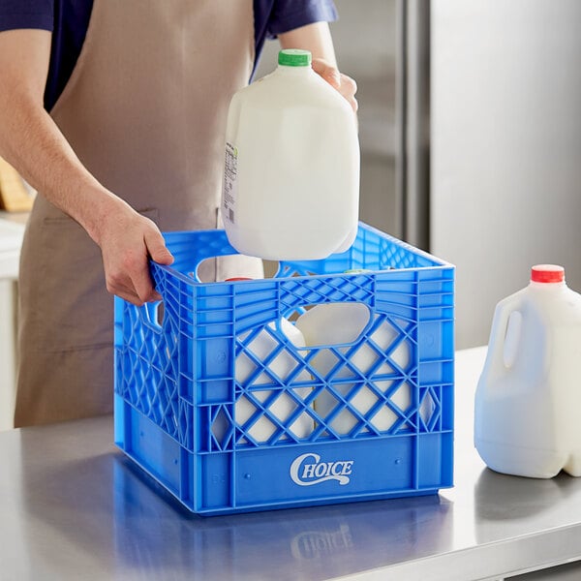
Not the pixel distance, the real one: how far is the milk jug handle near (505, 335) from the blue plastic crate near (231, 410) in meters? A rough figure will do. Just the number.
0.4
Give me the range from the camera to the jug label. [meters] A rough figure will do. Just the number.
2.3
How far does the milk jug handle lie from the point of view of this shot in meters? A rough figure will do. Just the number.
2.4
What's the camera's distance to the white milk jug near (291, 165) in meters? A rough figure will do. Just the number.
2.3
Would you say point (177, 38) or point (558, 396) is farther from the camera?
point (177, 38)
